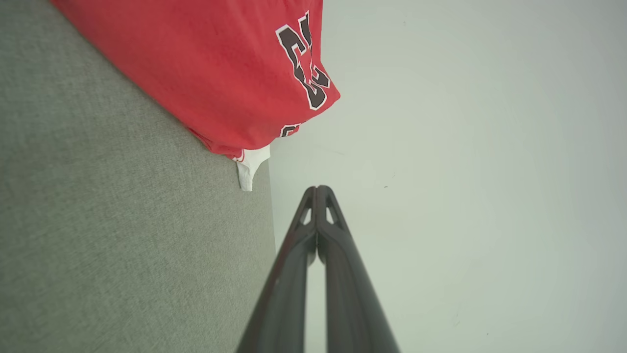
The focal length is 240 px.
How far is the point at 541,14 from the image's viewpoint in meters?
0.434

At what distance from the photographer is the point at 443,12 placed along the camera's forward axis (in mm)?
467

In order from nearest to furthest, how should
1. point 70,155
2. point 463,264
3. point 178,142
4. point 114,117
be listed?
1. point 70,155
2. point 114,117
3. point 178,142
4. point 463,264

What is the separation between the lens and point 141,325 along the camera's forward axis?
153 mm

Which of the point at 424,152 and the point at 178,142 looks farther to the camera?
the point at 424,152

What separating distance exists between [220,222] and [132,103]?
0.464 feet

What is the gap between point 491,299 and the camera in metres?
0.673

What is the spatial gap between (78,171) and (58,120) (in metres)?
0.026

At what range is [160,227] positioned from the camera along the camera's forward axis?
0.172 meters

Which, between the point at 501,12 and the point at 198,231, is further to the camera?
the point at 501,12

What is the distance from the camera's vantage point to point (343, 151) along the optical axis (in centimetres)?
59.1

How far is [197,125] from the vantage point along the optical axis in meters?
0.189

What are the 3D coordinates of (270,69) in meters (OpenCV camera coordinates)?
(-0.038, -0.100, 0.199)

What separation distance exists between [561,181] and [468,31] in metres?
0.421

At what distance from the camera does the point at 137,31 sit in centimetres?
12.6

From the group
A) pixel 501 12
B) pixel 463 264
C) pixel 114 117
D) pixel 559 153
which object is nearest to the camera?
pixel 114 117

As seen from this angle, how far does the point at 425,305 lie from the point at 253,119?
0.749m

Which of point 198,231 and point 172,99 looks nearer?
point 172,99

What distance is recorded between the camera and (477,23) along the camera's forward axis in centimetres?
45.9

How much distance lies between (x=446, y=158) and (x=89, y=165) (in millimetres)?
639

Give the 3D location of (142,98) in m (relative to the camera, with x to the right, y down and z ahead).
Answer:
(-0.118, -0.061, 0.157)

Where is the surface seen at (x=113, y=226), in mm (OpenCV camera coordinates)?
(-120, 23, 136)

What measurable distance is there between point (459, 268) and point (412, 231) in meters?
0.176
